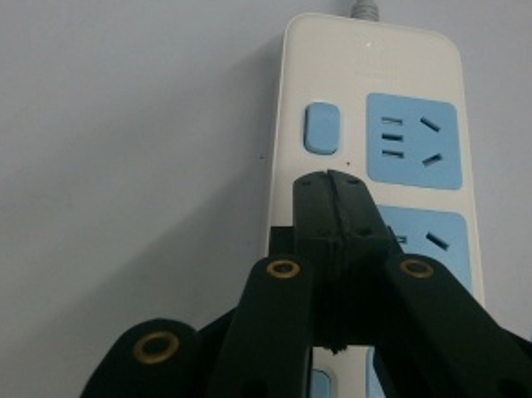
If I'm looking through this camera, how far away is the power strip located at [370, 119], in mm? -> around 143 mm
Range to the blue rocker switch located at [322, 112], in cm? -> around 13.8 cm
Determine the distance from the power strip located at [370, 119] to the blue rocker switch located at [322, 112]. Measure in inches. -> around 0.7 in
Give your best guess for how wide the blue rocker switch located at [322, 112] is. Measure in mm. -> around 12 mm
